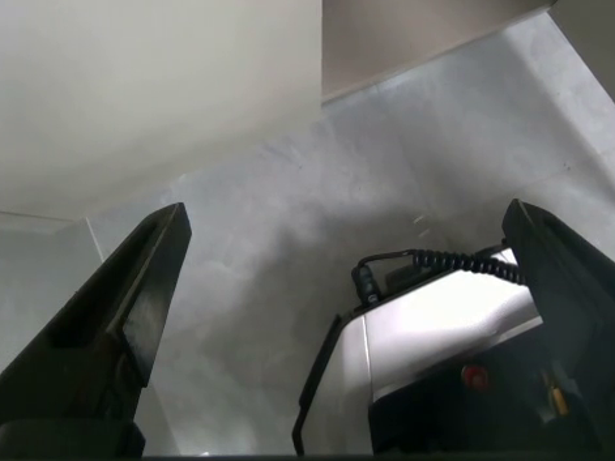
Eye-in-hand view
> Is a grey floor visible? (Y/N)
Y
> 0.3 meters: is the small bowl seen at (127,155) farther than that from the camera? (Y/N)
not in the image
